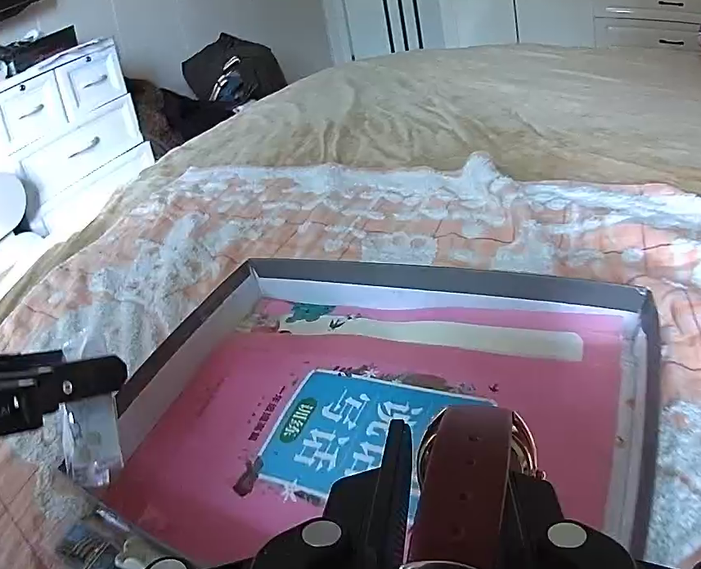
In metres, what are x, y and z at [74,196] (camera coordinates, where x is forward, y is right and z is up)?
(1.461, -0.919, 0.293)

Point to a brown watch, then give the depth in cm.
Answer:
[460,512], 8.4 cm

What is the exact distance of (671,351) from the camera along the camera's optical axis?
255mm

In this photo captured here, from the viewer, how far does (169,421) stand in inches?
12.72

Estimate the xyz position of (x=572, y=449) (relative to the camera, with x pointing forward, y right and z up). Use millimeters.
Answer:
(231, 112, -85)

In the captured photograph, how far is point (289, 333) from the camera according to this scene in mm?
373

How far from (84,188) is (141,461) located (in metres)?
1.482

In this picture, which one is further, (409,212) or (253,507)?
(409,212)

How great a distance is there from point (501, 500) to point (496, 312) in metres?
0.249

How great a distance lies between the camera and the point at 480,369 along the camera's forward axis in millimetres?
294

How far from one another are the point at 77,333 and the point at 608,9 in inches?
101.81

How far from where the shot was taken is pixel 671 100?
2.490 feet

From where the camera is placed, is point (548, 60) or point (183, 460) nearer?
point (183, 460)

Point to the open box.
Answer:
[643,396]

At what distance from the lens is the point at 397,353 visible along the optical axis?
0.324 meters

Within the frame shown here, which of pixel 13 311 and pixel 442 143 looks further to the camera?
pixel 442 143

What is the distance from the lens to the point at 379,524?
0.081 m

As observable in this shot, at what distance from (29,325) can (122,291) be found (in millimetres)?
132

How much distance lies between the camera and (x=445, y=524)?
0.082 meters
